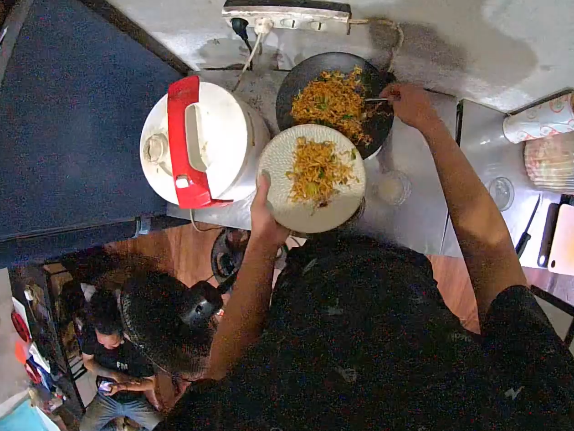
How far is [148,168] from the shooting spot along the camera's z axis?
20.87 inches

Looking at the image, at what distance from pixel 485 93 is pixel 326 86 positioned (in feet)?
1.403

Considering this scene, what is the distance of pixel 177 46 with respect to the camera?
63.6cm

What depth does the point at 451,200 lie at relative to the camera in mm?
389

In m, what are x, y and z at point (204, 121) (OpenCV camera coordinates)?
(-0.164, -0.181, 0.511)

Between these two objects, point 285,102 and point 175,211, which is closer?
point 285,102

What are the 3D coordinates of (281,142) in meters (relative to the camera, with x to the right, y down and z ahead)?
(-0.012, -0.146, 0.547)

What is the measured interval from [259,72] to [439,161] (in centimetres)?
55.2

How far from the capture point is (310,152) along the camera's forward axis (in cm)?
53.2

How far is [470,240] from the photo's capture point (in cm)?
35.6

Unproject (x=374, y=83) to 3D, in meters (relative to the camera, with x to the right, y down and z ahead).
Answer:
(0.197, -0.302, 0.566)

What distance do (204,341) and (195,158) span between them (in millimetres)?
561

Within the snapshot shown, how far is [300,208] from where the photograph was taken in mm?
543

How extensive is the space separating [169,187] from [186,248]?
1.168 m

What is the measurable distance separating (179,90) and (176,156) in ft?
0.457

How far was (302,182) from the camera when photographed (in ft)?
1.728

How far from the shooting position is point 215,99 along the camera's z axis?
501mm

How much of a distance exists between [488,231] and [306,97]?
0.460 meters

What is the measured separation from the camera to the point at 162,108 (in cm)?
51.8
